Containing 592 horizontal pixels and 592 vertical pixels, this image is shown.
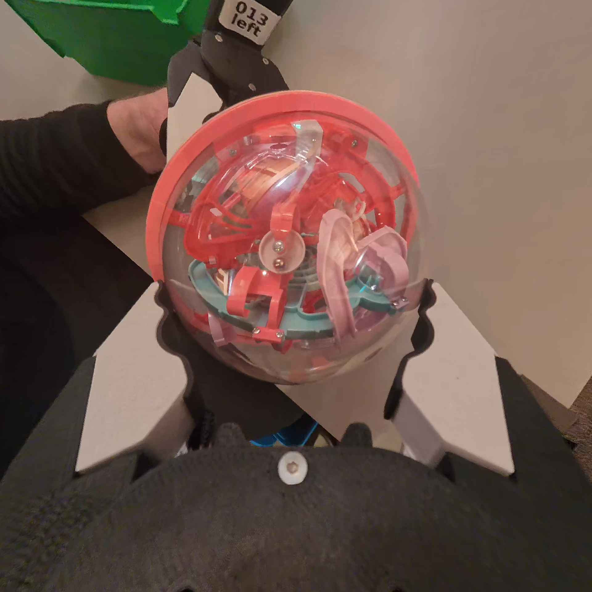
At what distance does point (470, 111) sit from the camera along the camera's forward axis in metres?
0.257

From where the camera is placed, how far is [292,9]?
33.1cm

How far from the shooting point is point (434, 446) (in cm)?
6.0

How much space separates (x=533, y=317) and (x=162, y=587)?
0.285 metres

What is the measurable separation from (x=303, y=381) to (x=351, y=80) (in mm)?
346

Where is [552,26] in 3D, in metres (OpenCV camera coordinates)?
(0.262, -0.275, 0.254)

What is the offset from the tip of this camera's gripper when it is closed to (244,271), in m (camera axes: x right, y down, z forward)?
(-0.024, 0.003, -0.038)

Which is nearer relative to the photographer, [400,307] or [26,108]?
[400,307]

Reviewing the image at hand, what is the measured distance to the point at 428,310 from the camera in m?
0.101

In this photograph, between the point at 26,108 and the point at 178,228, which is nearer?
the point at 178,228

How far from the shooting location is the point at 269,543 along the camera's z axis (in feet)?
0.132

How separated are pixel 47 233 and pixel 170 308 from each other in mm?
369

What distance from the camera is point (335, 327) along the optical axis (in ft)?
0.371

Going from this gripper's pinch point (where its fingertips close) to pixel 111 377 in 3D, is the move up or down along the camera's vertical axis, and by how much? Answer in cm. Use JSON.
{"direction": "down", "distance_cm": 3.8}

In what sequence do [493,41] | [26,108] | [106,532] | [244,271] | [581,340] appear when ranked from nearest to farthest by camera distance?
[106,532], [244,271], [581,340], [493,41], [26,108]

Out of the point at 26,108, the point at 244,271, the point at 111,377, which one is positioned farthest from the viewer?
the point at 26,108

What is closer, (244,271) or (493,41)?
(244,271)

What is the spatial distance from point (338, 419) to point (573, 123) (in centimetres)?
35.4

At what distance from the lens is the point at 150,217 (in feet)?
0.393

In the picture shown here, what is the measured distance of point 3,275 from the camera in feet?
1.033

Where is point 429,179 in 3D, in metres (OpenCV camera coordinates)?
(0.136, -0.119, 0.253)

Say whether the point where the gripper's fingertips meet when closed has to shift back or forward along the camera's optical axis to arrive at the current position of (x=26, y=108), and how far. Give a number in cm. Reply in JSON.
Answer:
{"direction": "forward", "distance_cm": 25.6}

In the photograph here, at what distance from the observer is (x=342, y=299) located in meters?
0.109

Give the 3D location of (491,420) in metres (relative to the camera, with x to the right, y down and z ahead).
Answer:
(0.049, 0.031, 0.062)

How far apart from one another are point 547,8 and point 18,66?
776 millimetres

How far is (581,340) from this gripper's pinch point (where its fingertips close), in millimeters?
243

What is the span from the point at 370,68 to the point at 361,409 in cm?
37.7
